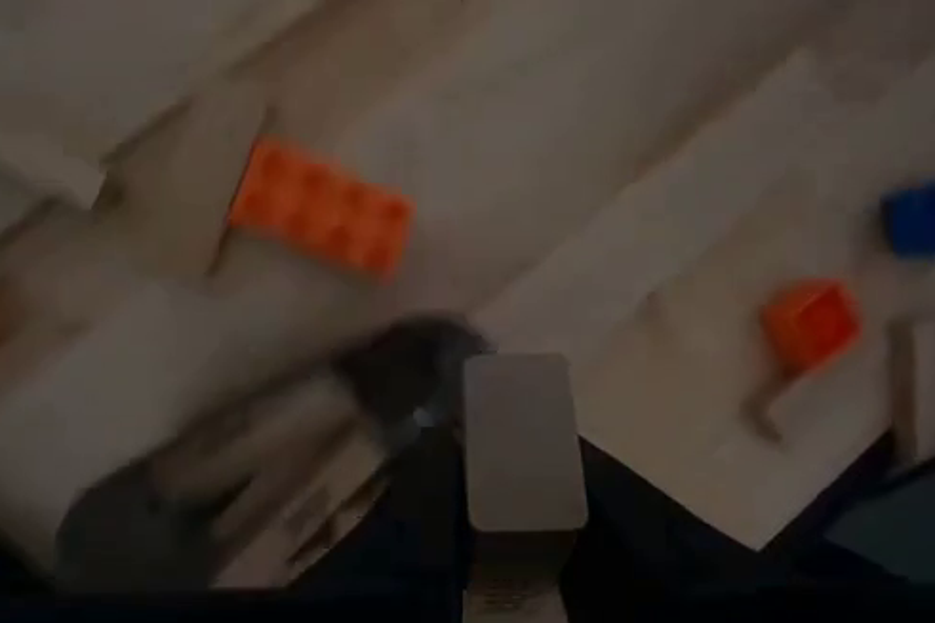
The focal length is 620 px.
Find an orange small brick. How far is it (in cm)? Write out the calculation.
Pixel: (301, 202)
Edge pixels: (243, 179), (406, 239)
Span in pixels = sqrt((406 - 243)**2 + (239 - 179)**2) = 174 px
Physical span ~ 6.4 cm
Depth = focal length * physical span / span in pixels = 620 * 6.4 / 174 = 22.8 cm
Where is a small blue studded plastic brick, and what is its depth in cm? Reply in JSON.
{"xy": [932, 212], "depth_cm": 30.0}
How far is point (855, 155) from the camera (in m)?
0.31
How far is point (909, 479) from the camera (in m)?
0.33
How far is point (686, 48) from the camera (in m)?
0.28
